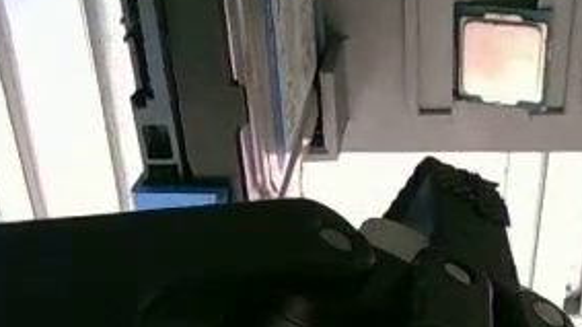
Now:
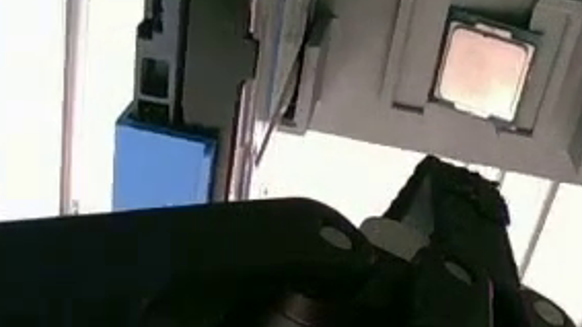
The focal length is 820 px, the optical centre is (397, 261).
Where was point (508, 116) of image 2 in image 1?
[537, 98]
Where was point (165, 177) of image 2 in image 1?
hidden
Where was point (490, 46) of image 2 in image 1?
[503, 33]
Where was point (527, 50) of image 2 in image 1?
[540, 29]
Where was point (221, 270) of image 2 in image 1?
on the gripper
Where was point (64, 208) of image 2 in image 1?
hidden
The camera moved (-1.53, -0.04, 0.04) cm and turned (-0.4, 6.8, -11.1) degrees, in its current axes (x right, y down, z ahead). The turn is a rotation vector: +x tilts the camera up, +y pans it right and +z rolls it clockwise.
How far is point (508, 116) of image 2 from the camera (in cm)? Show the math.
Match in image 1: (537, 98)
Lens distortion: small
Corrected for the turn = (537, 98) rotated by (0.4, -6.8, 11.1) degrees = (468, 115)
Shift in x = 468 - 508 = -40 px
Pixels from centre = 468 - 397 = 71 px
Depth = (focal length * move right - pixels from centre * move ahead) / shift = (820 * (-1.53) - 71 * 0.04) / (-40) = (-1254.6 - 2.84) / (-40) = -1257.44 / (-40) = 31.4 cm
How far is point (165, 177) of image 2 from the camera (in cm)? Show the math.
Match in image 1: hidden, so can't triangulate
Estimated depth ~ 17.1 cm
